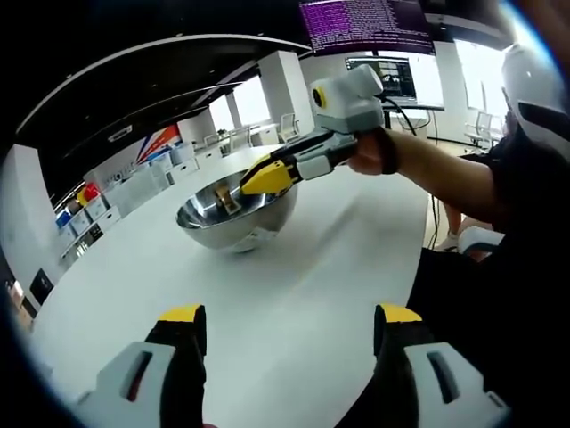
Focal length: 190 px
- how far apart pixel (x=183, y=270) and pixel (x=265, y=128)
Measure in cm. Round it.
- 312 cm
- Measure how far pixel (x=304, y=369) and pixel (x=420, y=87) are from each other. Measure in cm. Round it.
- 440 cm
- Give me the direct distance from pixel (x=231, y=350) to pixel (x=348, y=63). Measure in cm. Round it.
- 103 cm
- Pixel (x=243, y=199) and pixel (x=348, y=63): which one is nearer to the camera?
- pixel (x=243, y=199)
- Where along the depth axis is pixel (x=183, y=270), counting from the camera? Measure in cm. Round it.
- 28 cm
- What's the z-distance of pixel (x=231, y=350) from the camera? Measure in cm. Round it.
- 15 cm
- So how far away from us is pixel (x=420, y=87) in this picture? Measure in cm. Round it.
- 241 cm
